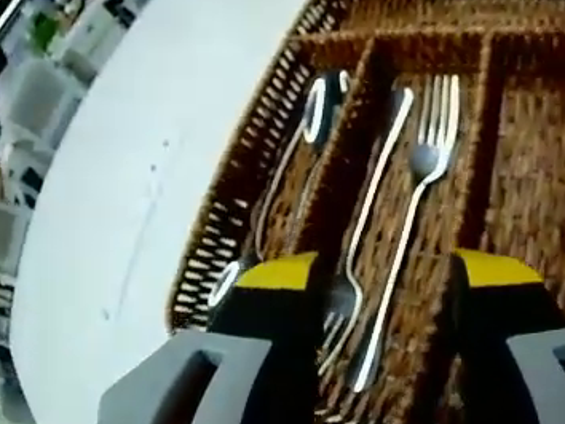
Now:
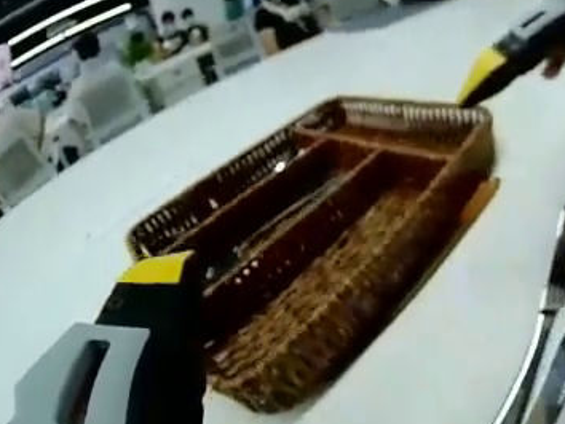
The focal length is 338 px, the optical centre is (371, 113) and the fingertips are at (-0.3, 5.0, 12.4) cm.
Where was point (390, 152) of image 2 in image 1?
[504, 35]
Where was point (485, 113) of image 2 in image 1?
out of view
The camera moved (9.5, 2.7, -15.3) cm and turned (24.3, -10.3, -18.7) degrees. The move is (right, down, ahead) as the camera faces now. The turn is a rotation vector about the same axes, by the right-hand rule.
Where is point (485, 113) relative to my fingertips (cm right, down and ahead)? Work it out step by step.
In image 1: out of view, so can't triangulate
Estimated depth ~ 33.5 cm
Right of the camera ~ 11.8 cm
Down from the camera ~ 0.0 cm
Offset = (right, down, depth) - fingertips = (11.8, 0.0, 33.5) - (-0.3, 5.0, 12.4) = (12.1, -5.0, 21.1) cm
Would the fingertips close on that exact spot? no
